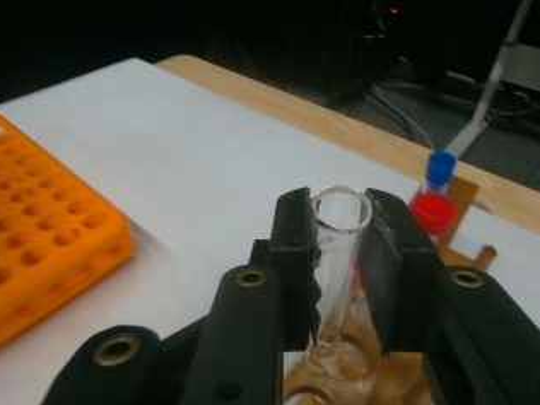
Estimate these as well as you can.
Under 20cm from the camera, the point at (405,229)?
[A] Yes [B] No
[A]
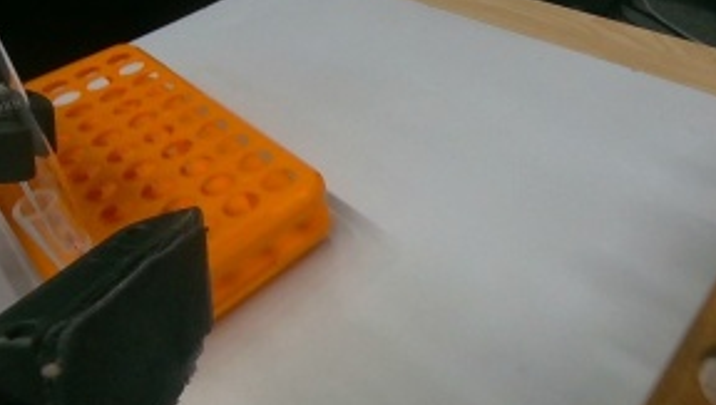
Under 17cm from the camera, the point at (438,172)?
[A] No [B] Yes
[A]
